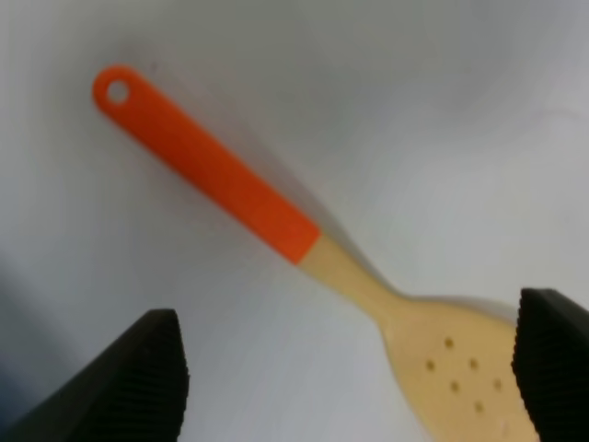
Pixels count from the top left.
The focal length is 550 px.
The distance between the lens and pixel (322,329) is 7.5 inches.
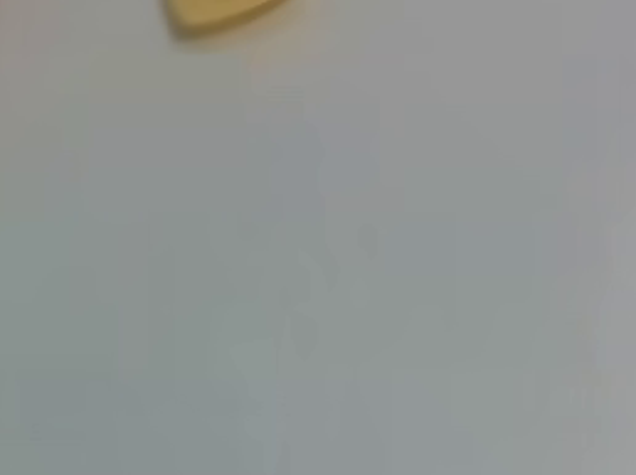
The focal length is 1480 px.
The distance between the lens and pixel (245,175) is 19.7 inches.
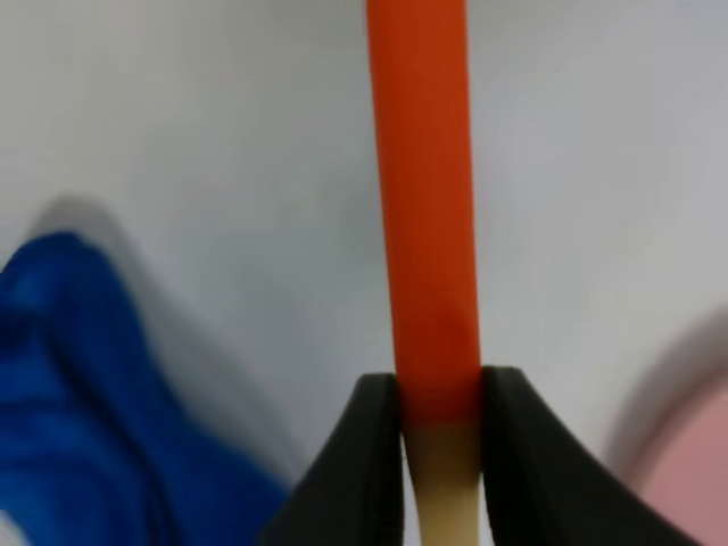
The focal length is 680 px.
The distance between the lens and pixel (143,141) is 11.3 inches.
